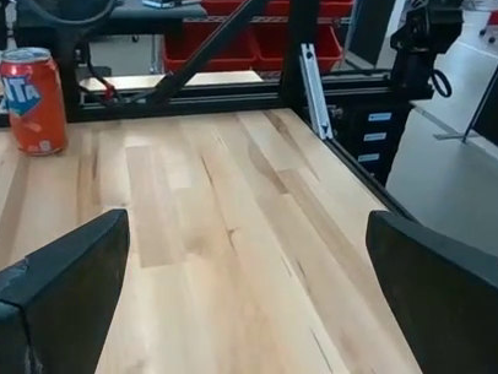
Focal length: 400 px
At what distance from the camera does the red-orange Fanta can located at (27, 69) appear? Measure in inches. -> Approximately 17.5 inches
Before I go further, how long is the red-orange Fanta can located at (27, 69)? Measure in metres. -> Approximately 0.129 metres
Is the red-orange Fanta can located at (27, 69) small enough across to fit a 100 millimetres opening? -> Yes
